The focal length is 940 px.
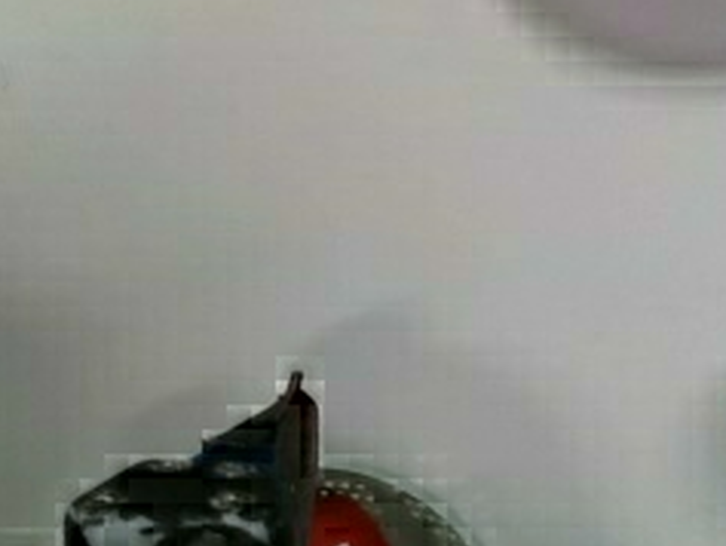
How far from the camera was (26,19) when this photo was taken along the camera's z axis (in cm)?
42.5

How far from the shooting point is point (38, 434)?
0.46m

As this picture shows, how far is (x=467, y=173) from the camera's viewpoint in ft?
1.44

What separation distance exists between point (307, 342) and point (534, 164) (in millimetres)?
136

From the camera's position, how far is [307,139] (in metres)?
0.45

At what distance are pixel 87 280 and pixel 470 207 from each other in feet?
0.61

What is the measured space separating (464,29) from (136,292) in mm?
200

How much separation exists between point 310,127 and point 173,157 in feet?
0.22

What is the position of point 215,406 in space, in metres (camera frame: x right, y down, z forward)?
(-0.071, 0.065, 0.462)

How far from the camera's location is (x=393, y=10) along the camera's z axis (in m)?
0.44

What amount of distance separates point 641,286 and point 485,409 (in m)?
0.09

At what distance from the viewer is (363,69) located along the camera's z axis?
442 mm

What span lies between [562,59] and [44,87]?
236mm

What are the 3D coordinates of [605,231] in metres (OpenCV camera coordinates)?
(0.109, -0.019, 0.426)

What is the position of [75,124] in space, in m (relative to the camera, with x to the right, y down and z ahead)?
(-0.133, -0.069, 0.436)

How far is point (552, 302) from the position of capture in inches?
16.96

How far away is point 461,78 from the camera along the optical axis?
0.44 meters

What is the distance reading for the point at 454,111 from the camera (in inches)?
17.30
